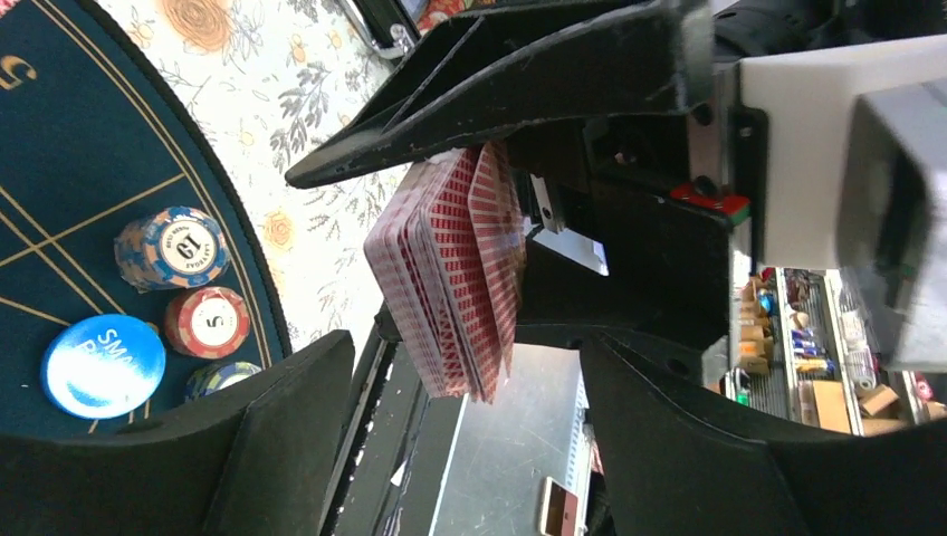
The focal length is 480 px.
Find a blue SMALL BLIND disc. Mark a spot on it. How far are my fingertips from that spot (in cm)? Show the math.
Where the fingertips would meet: at (468, 333), depth ≈ 14.9 cm
Blue SMALL BLIND disc: at (103, 362), depth ≈ 22.7 cm
Forward = object depth - fingertip depth = 22.7 - 14.9 = 7.8 cm
Right of the fingertips ≈ -17.6 cm
Down from the fingertips ≈ 2.4 cm
Total distance = √(forward² + right² + down²) = √(7.8² + (-17.6)² + 2.4²) = 19.4 cm
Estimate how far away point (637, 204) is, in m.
0.14
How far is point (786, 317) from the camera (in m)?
3.72
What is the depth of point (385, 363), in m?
0.42
